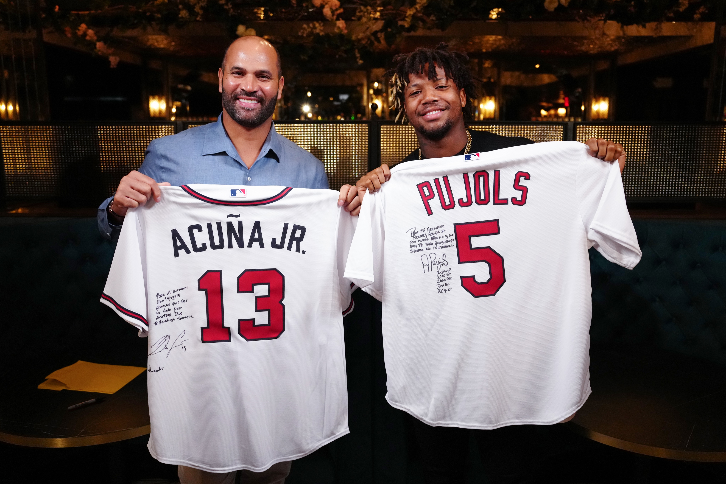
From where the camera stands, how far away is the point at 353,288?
1678 mm

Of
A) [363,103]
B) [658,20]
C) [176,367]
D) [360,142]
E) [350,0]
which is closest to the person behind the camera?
[176,367]

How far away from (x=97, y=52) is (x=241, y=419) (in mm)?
3176

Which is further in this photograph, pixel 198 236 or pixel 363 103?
pixel 363 103

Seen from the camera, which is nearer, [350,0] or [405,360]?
[405,360]

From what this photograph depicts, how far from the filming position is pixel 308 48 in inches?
143

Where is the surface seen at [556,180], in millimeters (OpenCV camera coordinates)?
(586, -185, 1519)

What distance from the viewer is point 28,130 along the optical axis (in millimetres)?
2705

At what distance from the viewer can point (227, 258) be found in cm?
150

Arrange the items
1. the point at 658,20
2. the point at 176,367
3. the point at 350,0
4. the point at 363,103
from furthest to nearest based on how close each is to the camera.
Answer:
1. the point at 363,103
2. the point at 350,0
3. the point at 658,20
4. the point at 176,367

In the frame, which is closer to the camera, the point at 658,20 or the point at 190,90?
the point at 658,20

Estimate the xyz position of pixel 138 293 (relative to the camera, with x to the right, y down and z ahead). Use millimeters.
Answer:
(-648, 149, 1448)

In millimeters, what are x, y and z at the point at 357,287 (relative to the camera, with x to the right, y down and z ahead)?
(-20, 166, 1827)

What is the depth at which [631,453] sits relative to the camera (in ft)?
8.27

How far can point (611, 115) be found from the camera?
798 centimetres

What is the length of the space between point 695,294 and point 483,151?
1.37 metres

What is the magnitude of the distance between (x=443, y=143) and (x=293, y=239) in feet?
2.05

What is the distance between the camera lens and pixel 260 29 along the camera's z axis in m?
4.47

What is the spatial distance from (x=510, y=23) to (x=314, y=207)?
6456 millimetres

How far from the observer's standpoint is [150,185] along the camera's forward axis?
4.73 ft

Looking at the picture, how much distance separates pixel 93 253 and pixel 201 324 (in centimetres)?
125

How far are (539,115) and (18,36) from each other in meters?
6.75

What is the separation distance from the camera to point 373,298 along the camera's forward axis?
6.93 ft
